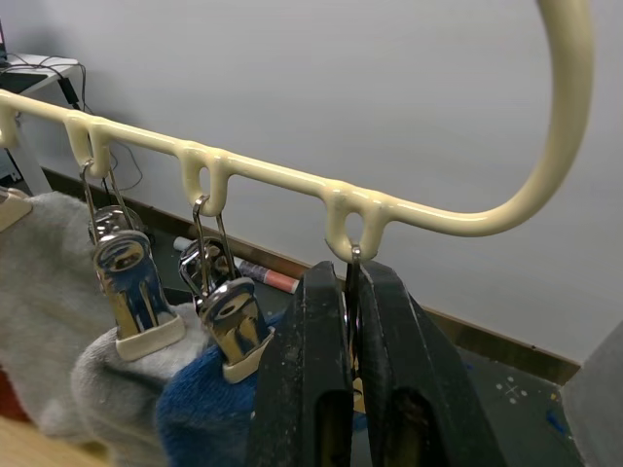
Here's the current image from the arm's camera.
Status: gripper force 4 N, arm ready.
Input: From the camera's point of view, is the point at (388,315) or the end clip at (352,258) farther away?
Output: the end clip at (352,258)
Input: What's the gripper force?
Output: 4 N
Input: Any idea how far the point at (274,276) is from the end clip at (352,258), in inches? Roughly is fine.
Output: about 39 inches
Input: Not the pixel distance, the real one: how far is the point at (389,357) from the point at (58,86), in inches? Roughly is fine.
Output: about 46 inches
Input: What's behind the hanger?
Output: A plain, pale wall
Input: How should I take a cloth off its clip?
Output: Squeeze the clip open first, then pull the cloth free gently.
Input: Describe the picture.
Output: A dark gripper reaches toward a metal clip on a cream-coloured hanger, with grey and blue cloths hanging from other clips beside it.
